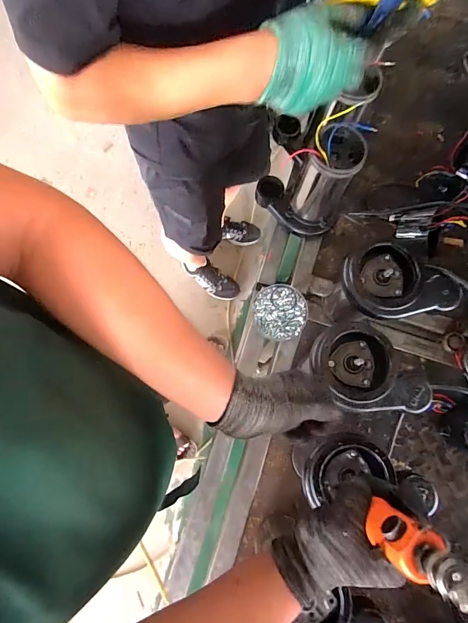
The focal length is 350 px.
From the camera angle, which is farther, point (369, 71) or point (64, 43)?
point (369, 71)

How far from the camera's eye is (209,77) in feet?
1.405

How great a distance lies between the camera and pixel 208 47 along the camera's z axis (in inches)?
16.52

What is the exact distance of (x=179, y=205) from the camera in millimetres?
828

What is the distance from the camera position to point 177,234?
3.170ft

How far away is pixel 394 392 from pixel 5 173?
501 mm

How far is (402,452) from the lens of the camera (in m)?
0.631

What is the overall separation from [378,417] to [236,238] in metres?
1.048

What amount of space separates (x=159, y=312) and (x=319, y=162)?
397 millimetres

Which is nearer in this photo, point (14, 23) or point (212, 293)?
point (14, 23)

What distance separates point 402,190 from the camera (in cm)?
75.9

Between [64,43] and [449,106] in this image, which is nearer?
[64,43]

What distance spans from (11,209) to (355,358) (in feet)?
1.449

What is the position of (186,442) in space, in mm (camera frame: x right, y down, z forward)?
(-185, 517, 1328)

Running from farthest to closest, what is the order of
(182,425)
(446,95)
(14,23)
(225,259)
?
(225,259)
(182,425)
(446,95)
(14,23)

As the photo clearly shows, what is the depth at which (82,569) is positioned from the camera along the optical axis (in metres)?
0.264

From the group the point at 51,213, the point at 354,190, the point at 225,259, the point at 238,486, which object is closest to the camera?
the point at 51,213

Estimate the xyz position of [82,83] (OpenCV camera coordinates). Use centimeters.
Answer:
(-17.5, -26.1, 42.0)

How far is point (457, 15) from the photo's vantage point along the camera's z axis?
92.1 centimetres

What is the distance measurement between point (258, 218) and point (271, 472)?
4.106ft

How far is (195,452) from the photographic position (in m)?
1.321

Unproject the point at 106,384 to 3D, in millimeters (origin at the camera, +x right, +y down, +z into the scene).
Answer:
(-122, 71, 327)

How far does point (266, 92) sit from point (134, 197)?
1.347 m
